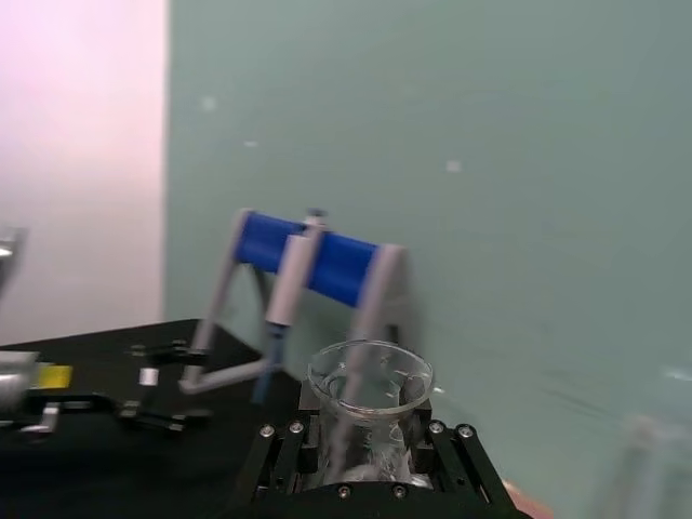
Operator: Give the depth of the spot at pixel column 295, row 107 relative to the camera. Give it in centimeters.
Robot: approximately 66 cm
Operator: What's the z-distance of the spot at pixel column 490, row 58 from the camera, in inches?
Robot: approximately 17 in
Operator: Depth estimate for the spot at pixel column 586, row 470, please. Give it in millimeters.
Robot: approximately 382 mm
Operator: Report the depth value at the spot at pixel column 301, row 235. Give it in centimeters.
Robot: approximately 48 cm
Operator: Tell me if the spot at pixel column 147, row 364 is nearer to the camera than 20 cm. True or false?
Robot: false
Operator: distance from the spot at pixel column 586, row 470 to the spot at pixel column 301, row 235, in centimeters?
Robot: approximately 36 cm
